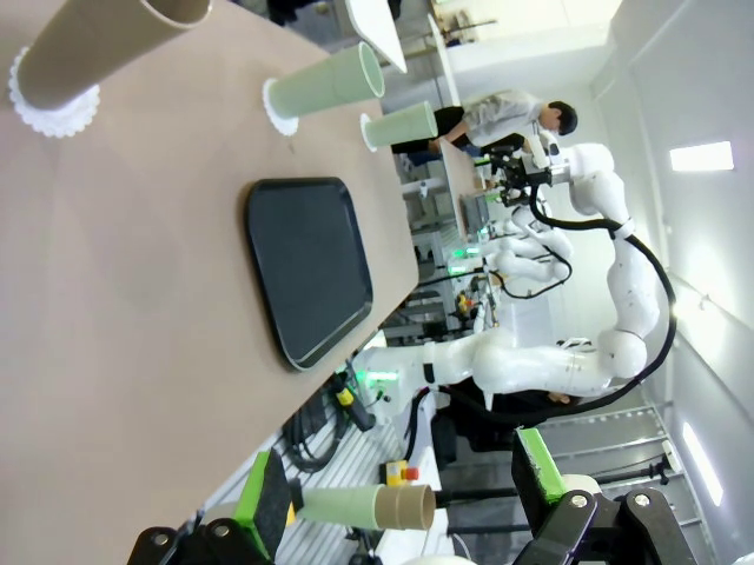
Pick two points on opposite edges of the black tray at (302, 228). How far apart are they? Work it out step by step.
Physical size ~ 26.2 cm
Edges: (290, 179), (331, 349)
Size in the image = sqrt((331 - 290)**2 + (349 - 179)**2) = 175 px
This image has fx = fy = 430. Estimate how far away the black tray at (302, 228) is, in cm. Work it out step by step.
Distance from the camera = focal length * physical size / size in the image = 430 * 26.2 / 175 = 64.4 cm
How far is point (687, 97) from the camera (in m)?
2.352
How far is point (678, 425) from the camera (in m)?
3.215
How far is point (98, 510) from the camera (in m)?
0.254
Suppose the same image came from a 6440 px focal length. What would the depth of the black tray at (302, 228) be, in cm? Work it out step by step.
Distance from the camera = focal length * physical size / size in the image = 6440 * 26.2 / 175 = 964.2 cm
